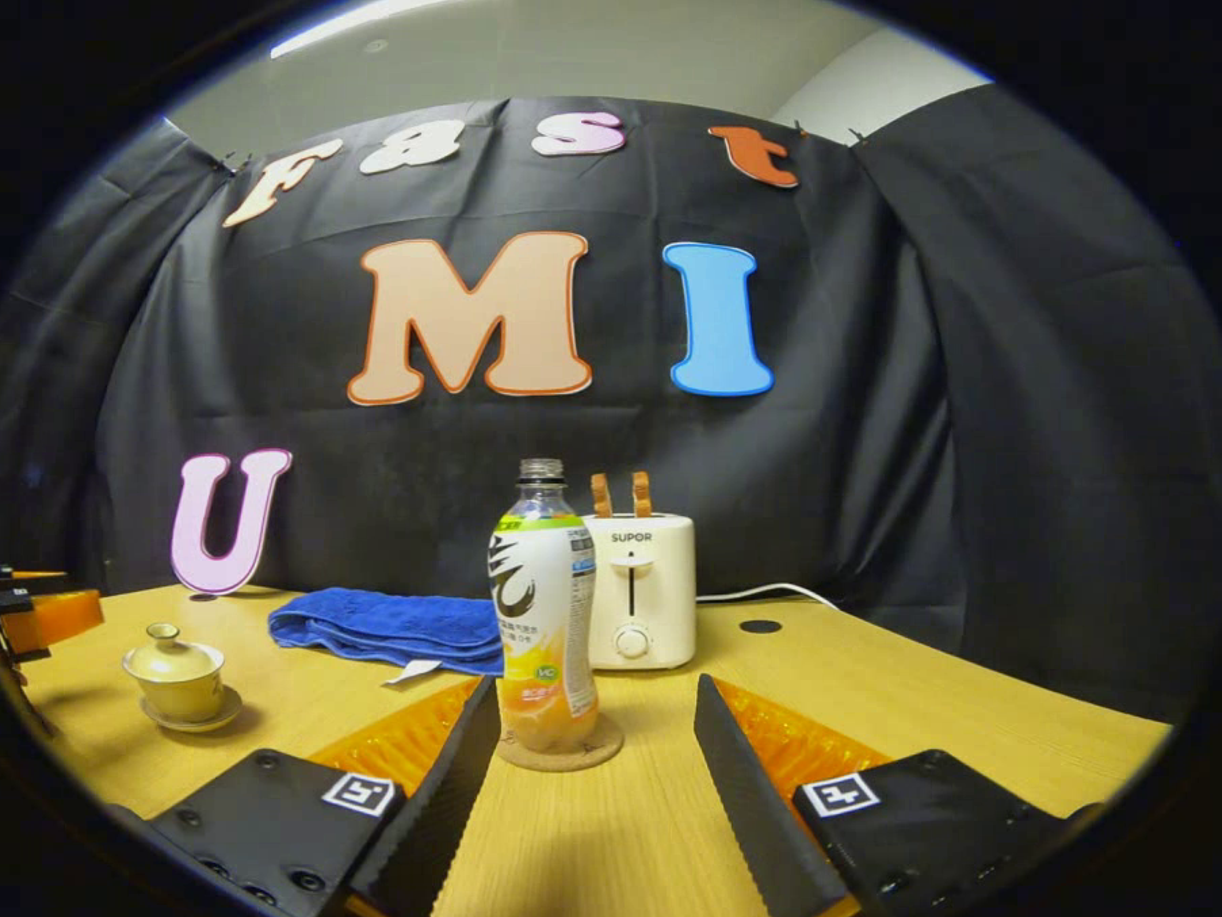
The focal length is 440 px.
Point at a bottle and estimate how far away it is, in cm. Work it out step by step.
Pixel: (543, 610)
Edges: (495, 605), (591, 603)
Apparent size = sqrt((591 - 495)^2 + (605 - 603)^2) = 96 px
True size: about 5.7 cm
Distance from the camera = focal length * true size / apparent size = 440 * 5.7 / 96 = 26.1 cm
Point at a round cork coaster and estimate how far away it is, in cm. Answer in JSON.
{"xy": [562, 760], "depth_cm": 23.9}
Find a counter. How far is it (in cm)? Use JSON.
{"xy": [932, 715], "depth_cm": 24.3}
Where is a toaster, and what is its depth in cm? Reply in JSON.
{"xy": [634, 589], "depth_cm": 42.8}
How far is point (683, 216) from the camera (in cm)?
66.0
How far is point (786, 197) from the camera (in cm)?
67.5
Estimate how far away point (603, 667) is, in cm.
41.5
